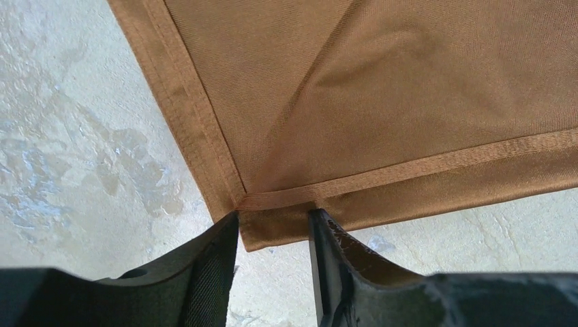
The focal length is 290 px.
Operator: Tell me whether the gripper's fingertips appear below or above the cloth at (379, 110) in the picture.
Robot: below
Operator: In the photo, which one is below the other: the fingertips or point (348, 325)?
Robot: point (348, 325)
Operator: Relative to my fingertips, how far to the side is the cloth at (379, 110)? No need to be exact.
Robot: 0.05 m right
